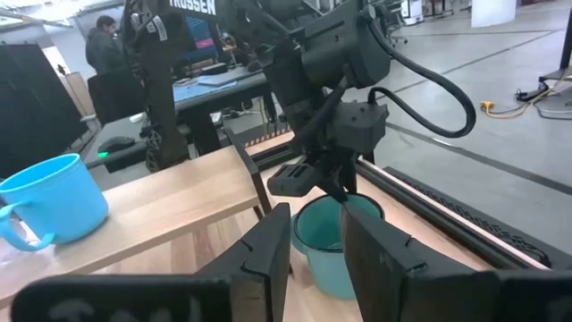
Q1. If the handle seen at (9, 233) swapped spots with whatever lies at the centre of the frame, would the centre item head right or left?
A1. Left.

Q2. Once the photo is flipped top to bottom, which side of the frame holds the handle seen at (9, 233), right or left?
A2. Left.

